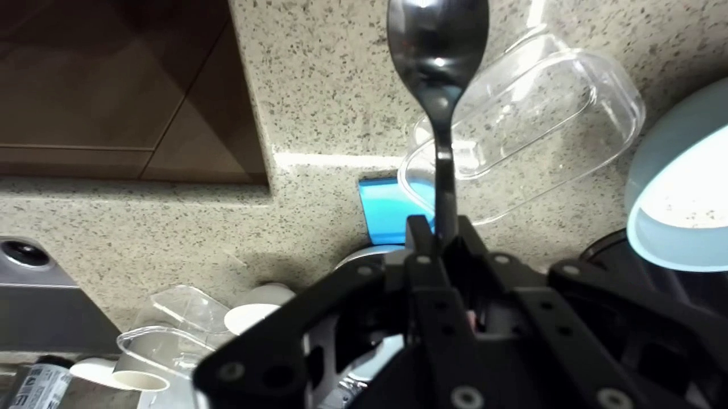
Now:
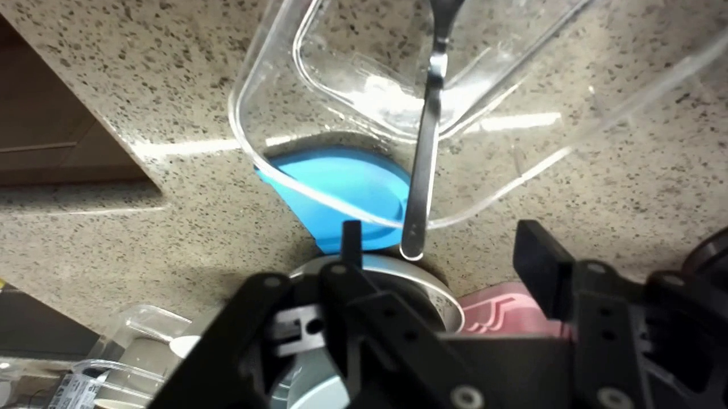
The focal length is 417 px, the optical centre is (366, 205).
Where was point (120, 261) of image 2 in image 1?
[195, 245]
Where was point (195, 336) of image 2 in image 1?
[258, 304]
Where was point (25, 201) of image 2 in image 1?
[146, 193]
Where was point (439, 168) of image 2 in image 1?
[466, 195]
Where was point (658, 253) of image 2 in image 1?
[566, 252]
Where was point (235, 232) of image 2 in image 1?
[311, 226]
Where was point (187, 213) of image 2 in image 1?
[284, 211]
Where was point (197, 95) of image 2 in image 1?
[345, 140]
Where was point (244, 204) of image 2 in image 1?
[331, 207]
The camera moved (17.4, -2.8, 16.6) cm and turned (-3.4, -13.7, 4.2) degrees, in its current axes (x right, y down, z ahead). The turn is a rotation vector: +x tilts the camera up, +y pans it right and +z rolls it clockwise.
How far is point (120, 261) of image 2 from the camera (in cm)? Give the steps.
Same point in image 1: (195, 245)
Lens distortion: small
Corrected for the turn = (195, 245) rotated by (3.4, 13.7, -4.2) degrees = (306, 226)
Parallax in x = 306 - 120 = 186 px
Pixels from centre = 306 - 366 = -60 px
Depth = (focal length * move right - pixels from centre * move ahead) / parallax = (417 * 17.4 - (-60) * 16.6) / 186 = (7255.8 - (-996)) / 186 = 8251.8 / 186 = 44.4 cm
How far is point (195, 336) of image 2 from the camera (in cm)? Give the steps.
Same point in image 1: (258, 304)
Lens distortion: small
Corrected for the turn = (258, 304) rotated by (3.4, 13.7, -4.2) degrees = (367, 279)
Parallax in x = 367 - 195 = 172 px
Pixels from centre = 367 - 366 = 1 px
Depth = (focal length * move right - pixels from centre * move ahead) / parallax = (417 * 17.4 - 1 * 16.6) / 172 = (7255.8 - 16.6) / 172 = 7239.2 / 172 = 42.1 cm
